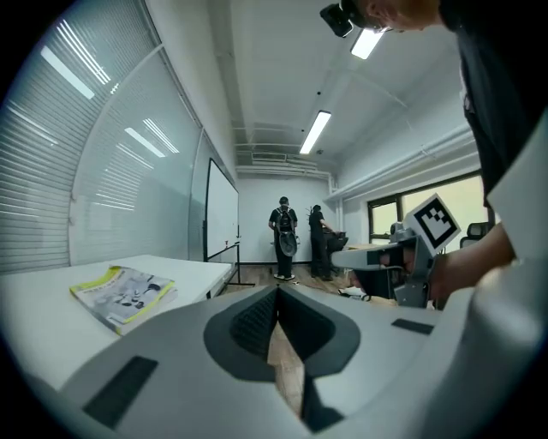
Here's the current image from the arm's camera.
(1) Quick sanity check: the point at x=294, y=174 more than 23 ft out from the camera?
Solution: no
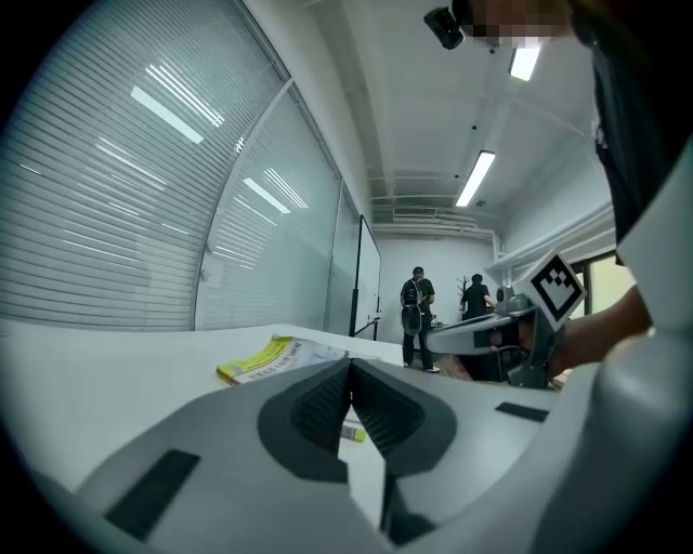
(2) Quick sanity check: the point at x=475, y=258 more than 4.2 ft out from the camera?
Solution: yes
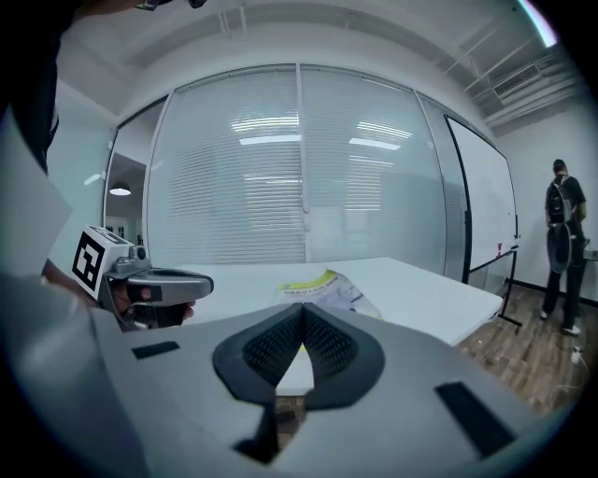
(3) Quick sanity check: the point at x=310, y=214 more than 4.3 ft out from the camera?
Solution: no
